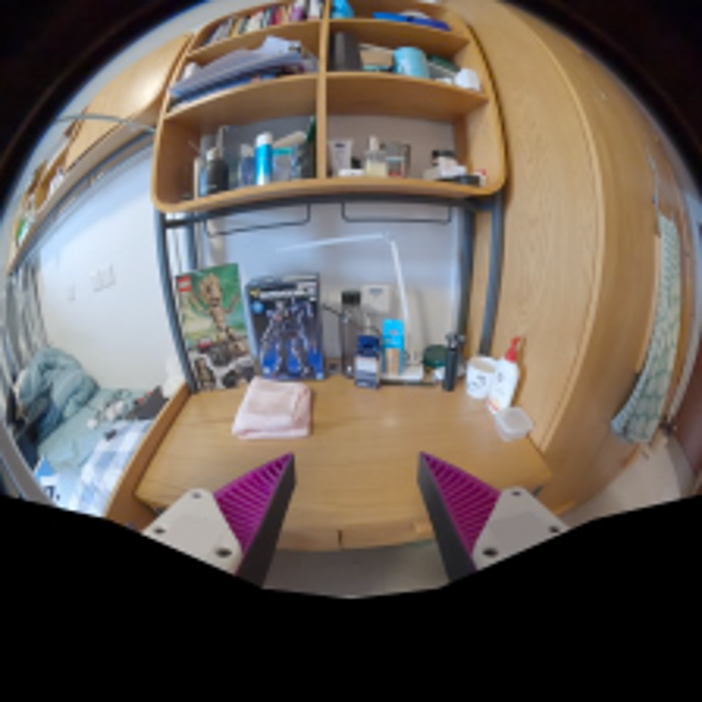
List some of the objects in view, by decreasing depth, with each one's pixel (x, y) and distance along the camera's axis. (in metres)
white desk lamp: [412, 368]; 0.823 m
robot model box: [286, 330]; 0.739 m
robot model box: [211, 302]; 0.693 m
black bottle: [455, 340]; 0.683 m
pink folded towel: [267, 408]; 0.644 m
white pump bottle: [502, 390]; 0.596 m
small clear plastic container: [512, 424]; 0.537 m
black bottle: [214, 180]; 0.479 m
blue spray bottle: [264, 142]; 0.457 m

